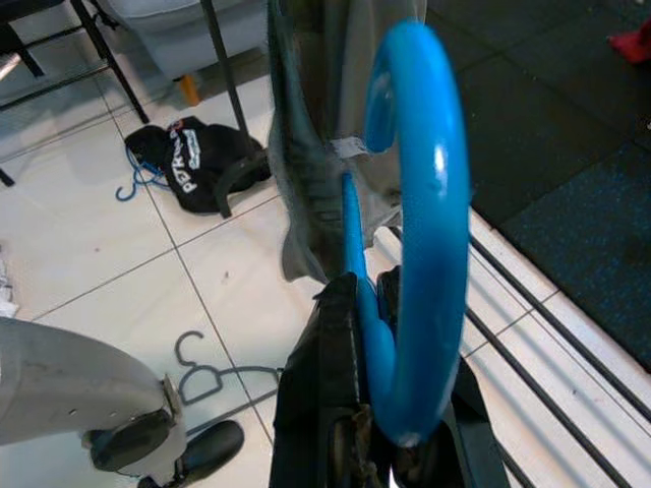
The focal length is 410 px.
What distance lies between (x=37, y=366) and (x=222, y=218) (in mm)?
686

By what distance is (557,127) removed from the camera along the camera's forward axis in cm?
101.8

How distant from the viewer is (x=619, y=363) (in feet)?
2.38

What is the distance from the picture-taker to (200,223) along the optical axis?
0.97 meters

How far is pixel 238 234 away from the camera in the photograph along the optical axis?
949mm

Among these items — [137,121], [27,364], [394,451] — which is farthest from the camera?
[137,121]

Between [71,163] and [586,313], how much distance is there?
50.74 inches

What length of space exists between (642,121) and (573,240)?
0.43m

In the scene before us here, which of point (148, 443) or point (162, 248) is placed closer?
point (148, 443)

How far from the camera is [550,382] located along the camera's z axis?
2.376 ft

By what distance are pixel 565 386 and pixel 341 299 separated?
804mm

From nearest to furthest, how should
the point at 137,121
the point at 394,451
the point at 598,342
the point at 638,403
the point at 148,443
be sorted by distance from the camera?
the point at 394,451
the point at 148,443
the point at 638,403
the point at 598,342
the point at 137,121

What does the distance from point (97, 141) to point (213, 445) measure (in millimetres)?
896

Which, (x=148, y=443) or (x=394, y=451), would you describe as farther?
(x=148, y=443)

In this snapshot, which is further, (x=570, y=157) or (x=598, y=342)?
(x=570, y=157)

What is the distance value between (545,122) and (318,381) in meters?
1.16

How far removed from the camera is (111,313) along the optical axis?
0.88 metres

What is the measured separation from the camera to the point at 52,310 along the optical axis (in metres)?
0.89

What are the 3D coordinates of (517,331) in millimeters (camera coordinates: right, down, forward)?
(365, 175, 777)

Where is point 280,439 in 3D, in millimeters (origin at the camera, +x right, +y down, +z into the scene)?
(-7, 30, 62)

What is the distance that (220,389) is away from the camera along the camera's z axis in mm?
778

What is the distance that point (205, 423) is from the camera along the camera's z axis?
744 millimetres

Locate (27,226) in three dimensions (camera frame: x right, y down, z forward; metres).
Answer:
(-0.745, -0.036, 1.014)
